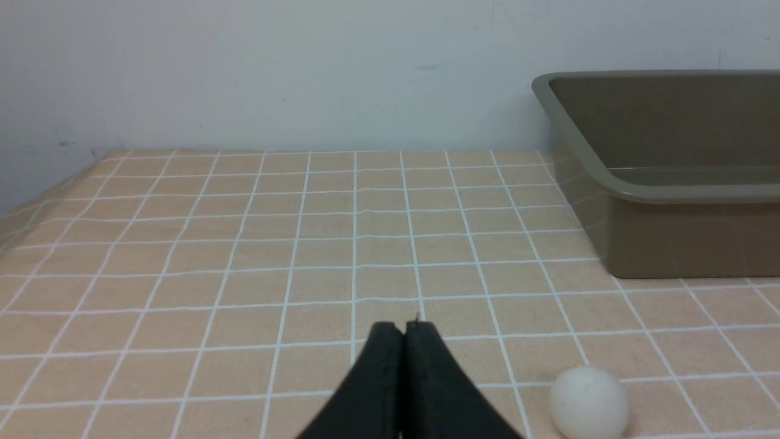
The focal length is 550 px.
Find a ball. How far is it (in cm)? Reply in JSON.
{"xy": [588, 398], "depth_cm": 27.9}
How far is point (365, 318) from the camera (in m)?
0.371
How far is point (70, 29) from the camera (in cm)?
52.5
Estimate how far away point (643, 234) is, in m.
0.364
